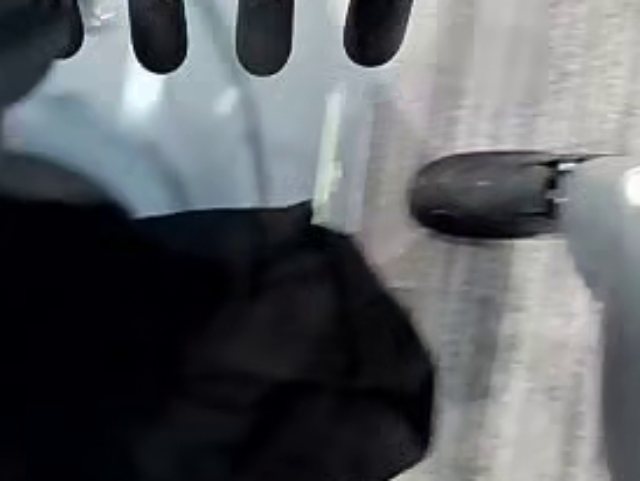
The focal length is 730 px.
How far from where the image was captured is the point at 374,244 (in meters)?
0.615

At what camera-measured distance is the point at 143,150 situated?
0.289 metres

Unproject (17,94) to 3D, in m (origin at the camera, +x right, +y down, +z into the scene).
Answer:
(-0.028, -0.014, 0.066)

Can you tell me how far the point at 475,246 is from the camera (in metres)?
0.598

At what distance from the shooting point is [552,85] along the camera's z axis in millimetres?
588

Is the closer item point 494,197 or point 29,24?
point 29,24

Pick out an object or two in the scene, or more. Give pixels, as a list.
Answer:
- black garment (183,400)

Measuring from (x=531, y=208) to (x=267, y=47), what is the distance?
1.374 feet

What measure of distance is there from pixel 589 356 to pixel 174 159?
389 mm

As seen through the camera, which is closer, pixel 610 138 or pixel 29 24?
pixel 29 24

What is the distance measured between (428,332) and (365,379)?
0.297 meters

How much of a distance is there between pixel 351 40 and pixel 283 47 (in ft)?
0.055

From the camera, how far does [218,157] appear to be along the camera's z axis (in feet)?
1.161

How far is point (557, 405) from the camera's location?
23.00 inches

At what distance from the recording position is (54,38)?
0.069 m

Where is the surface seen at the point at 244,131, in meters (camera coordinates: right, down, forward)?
(-0.040, -0.056, 0.381)

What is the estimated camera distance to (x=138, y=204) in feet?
0.949
